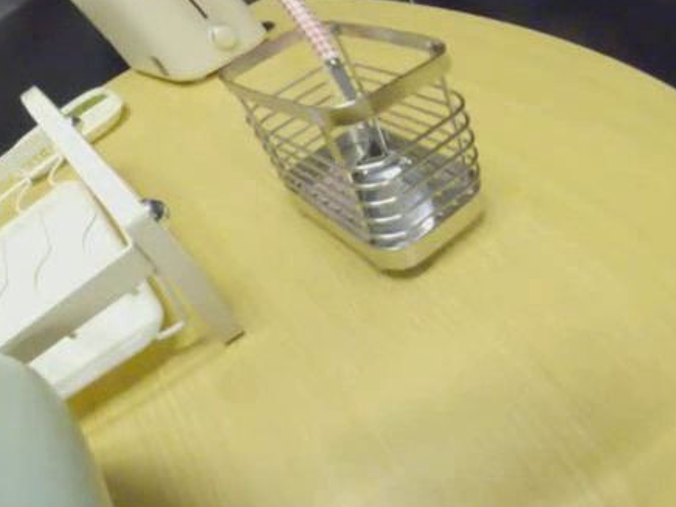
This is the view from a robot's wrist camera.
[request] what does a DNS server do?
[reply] It translates domain names into IP addresses.
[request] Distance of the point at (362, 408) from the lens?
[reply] 20.3 cm, roughly.
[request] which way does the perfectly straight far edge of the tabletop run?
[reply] The far edge of the tabletop isn't straight, it's curved.
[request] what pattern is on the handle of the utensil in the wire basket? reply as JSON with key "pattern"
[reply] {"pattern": "checkered"}
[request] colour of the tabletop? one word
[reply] Yellow
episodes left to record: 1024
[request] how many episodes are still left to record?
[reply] 1024 episodes
